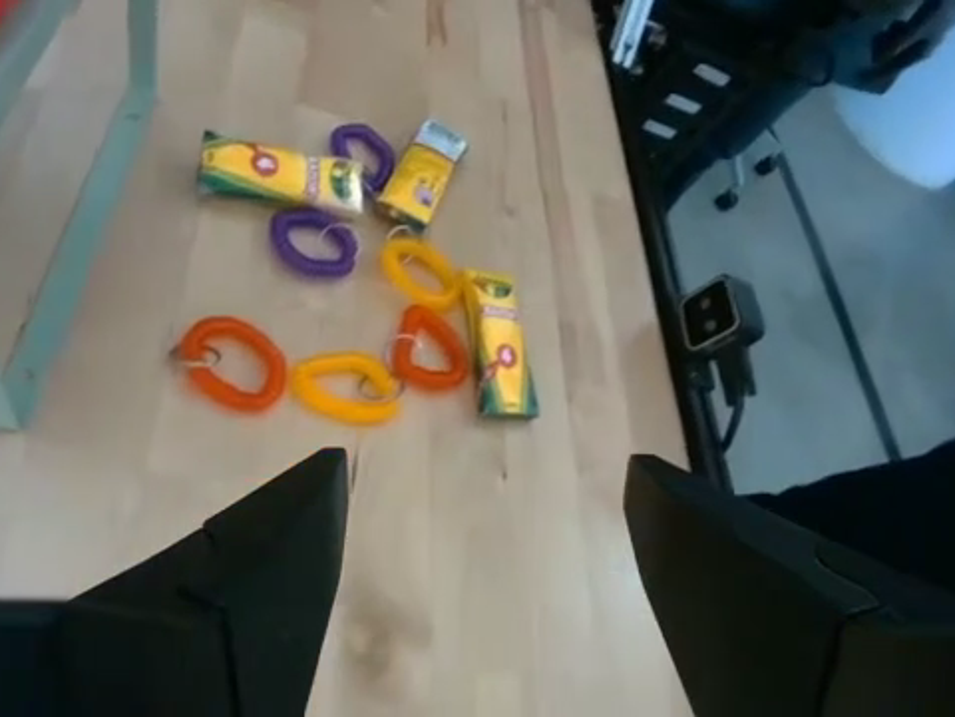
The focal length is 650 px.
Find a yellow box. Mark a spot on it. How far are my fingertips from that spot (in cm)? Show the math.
Where the fingertips would meet: at (481, 478), depth: about 11.0 cm
Yellow box: at (412, 192), depth: about 41.5 cm
Ahead = object depth - fingertip depth = 41.5 - 11.0 = 30.5 cm
Right of the fingertips: about -1.6 cm
Down from the fingertips: about -13.0 cm
Distance = sqrt(ahead^2 + right^2 + down^2) = sqrt(30.5^2 + (-1.6)^2 + (-13.0)^2) = 33.2 cm
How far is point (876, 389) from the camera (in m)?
1.976
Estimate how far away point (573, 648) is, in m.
0.334
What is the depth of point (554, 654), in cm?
32.8
